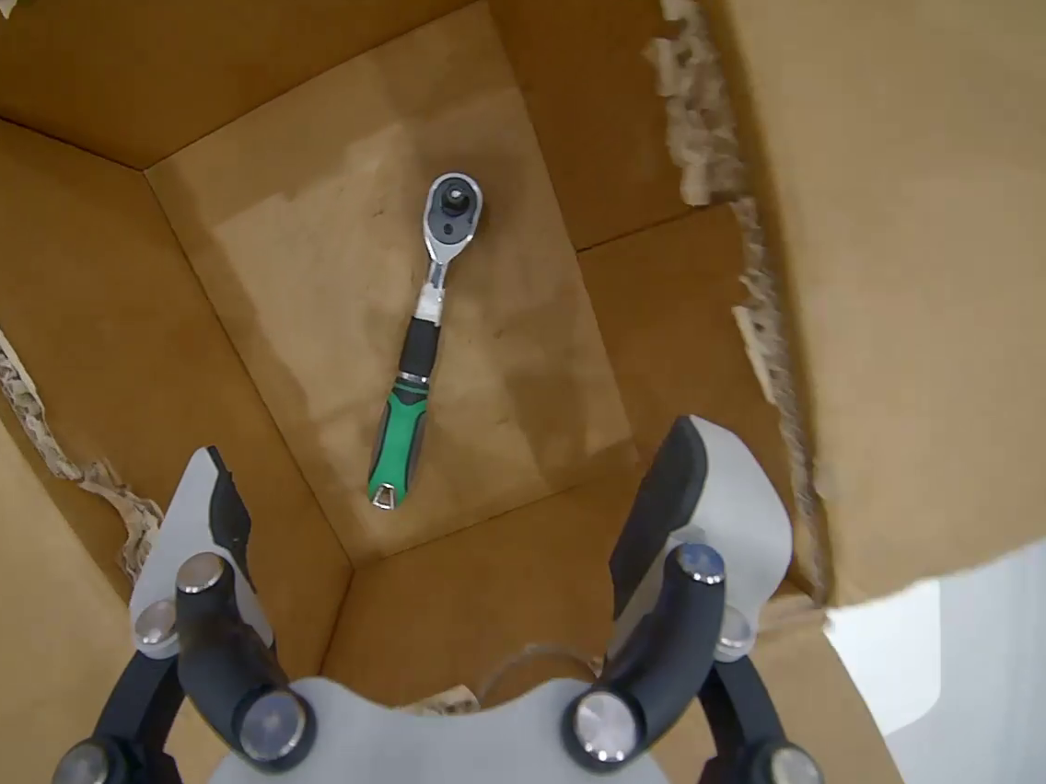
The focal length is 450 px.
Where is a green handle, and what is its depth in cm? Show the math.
Pixel: (401, 428)
Edges: (376, 440), (419, 450)
Size in the image = sqrt((419 - 376)^2 + (450 - 440)^2) = 44 px
Real size: about 2.9 cm
Depth = focal length * real size / size in the image = 450 * 2.9 / 44 = 29.7 cm
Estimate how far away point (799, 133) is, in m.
0.113
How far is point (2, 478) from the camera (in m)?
0.137
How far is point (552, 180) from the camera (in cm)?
26.2
